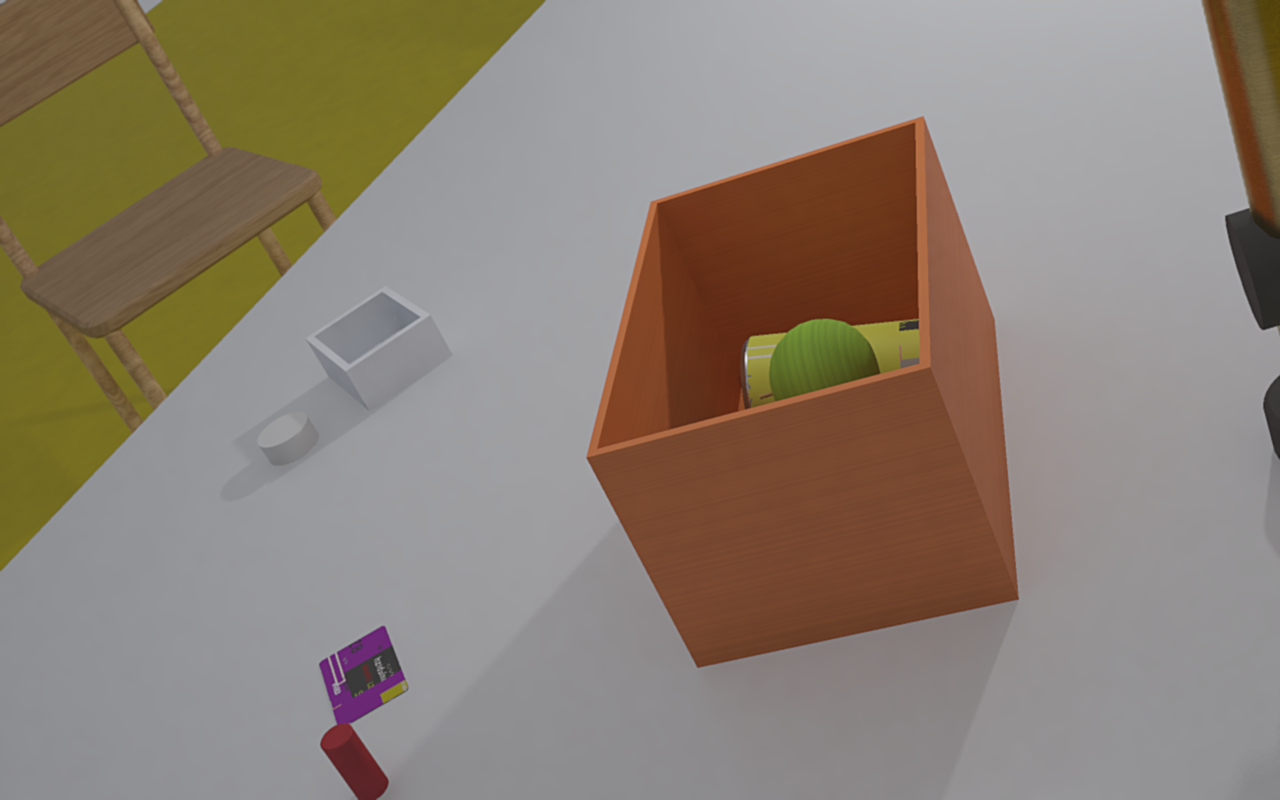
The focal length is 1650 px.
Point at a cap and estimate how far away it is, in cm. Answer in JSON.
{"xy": [288, 438], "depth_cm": 144.5}
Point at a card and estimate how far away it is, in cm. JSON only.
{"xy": [363, 676], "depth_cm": 114.8}
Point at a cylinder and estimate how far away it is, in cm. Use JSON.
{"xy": [354, 762], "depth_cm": 102.0}
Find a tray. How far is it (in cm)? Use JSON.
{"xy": [387, 358], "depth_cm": 146.6}
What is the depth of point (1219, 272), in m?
1.130
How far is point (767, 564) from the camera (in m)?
0.960
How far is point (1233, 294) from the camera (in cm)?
110.3
